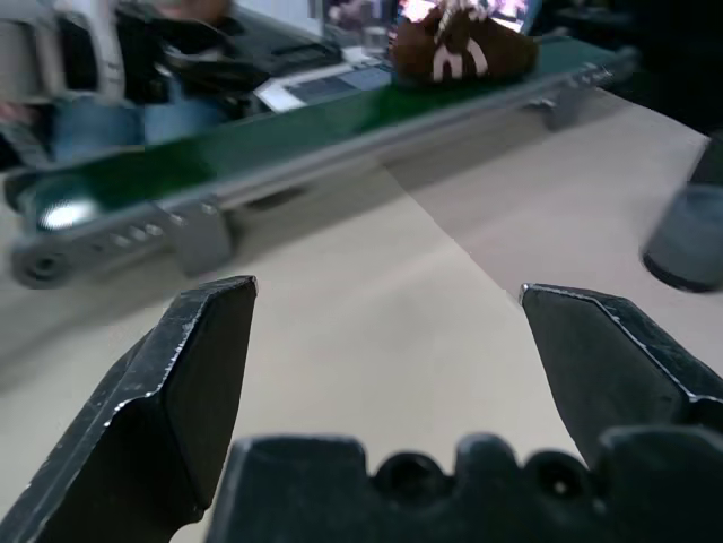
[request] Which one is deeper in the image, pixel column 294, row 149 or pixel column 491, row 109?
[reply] pixel column 491, row 109
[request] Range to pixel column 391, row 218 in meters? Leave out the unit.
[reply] 0.427
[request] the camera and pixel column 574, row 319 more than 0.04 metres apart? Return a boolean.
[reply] true
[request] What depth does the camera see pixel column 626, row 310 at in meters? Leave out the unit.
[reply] 0.073
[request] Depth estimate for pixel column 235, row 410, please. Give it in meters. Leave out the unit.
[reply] 0.085
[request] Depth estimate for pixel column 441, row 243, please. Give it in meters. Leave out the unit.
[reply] 0.401
